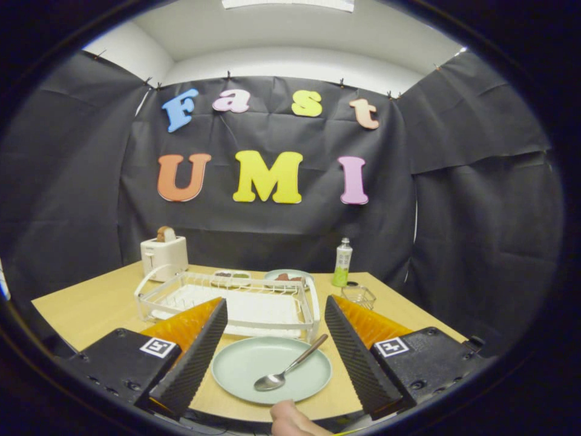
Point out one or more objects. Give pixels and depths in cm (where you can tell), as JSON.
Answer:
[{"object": "white dish rack", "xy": [302, 303]}, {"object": "green bottle", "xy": [342, 263], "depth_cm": 68.8}, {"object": "small clear basket", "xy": [357, 295]}, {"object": "tabletop", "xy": [91, 309]}, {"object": "pale green plate", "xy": [249, 363], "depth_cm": 22.6}]

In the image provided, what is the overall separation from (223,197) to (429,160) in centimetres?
115.1

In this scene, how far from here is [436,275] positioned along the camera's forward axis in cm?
74.3

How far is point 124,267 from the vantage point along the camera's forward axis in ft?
1.865

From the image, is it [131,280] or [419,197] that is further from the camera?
[419,197]

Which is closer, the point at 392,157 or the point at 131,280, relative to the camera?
the point at 131,280

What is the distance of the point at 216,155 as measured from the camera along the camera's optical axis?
0.909m

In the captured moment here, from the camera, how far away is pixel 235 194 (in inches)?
36.39

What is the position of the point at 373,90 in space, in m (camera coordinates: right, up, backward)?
(0.635, 1.078, -1.023)

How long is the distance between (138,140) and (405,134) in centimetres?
169.4

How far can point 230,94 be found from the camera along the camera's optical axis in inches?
35.19

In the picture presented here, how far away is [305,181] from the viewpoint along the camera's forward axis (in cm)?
97.1

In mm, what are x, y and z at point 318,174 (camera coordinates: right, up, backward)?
(147, 260, -979)

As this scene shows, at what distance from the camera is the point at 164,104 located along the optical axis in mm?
830

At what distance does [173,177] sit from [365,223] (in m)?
1.055

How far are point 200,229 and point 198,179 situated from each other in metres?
0.292

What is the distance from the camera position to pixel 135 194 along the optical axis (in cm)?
82.2
